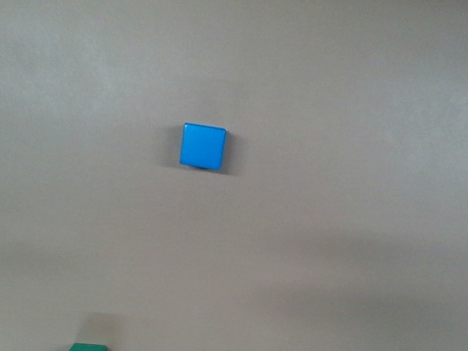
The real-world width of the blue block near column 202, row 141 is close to 4.9 cm.
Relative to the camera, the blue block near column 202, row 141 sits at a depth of 45.4 cm.
